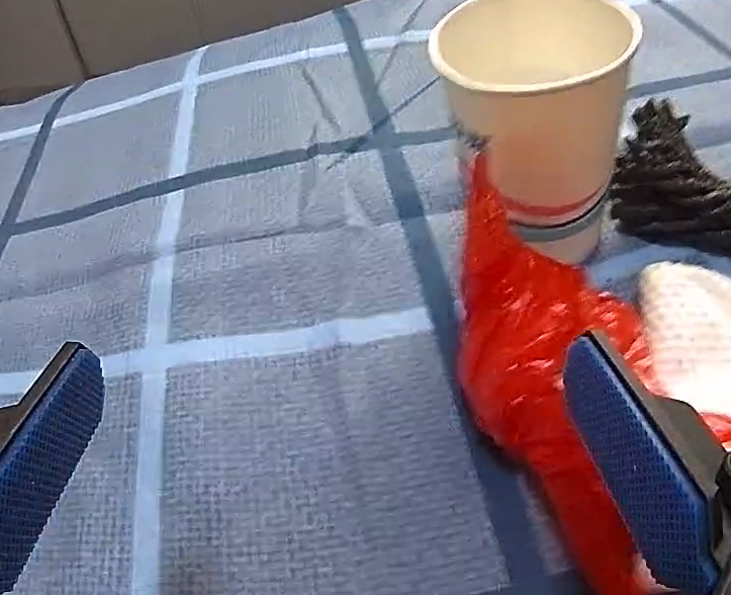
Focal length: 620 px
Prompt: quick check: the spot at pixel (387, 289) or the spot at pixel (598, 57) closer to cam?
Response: spot at pixel (598, 57)

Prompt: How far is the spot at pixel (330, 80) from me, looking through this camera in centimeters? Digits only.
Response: 33

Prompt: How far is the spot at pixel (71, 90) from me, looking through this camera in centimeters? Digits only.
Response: 41

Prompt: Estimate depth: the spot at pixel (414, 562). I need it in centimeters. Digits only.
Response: 16

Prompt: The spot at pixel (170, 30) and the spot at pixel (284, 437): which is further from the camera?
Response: spot at pixel (170, 30)

